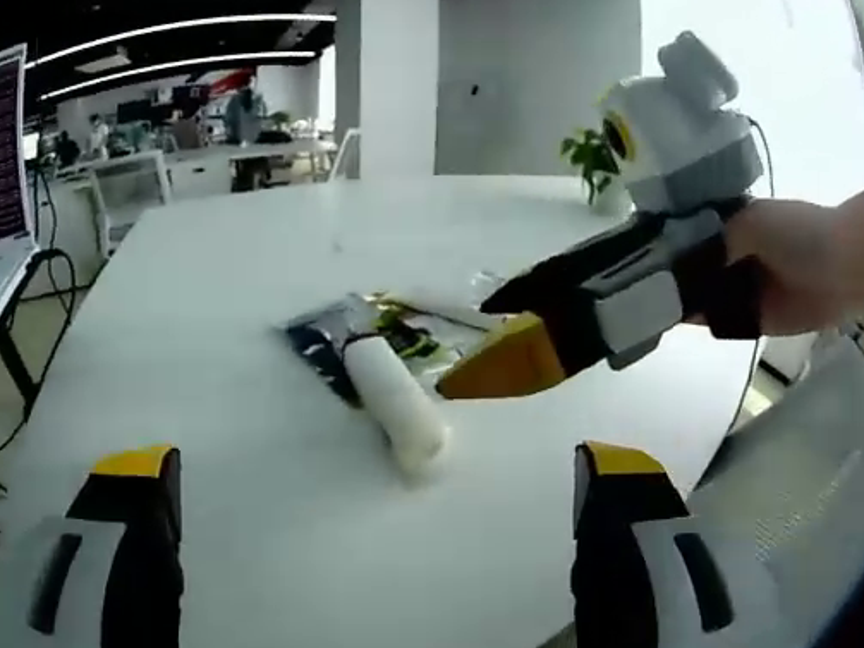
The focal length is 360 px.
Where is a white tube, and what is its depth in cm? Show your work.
Location: (392, 396)
Edges: (371, 416), (420, 387)
Size in pixels = sqrt((420 - 371)^2 + (416 - 387)^2) = 57 px
Real size: about 4.2 cm
Distance from the camera = focal length * real size / size in pixels = 360 * 4.2 / 57 = 26.5 cm
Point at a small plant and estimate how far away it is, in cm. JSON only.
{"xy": [586, 148], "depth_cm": 94.0}
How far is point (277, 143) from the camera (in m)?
2.894
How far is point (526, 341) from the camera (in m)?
0.118
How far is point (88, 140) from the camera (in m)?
3.885
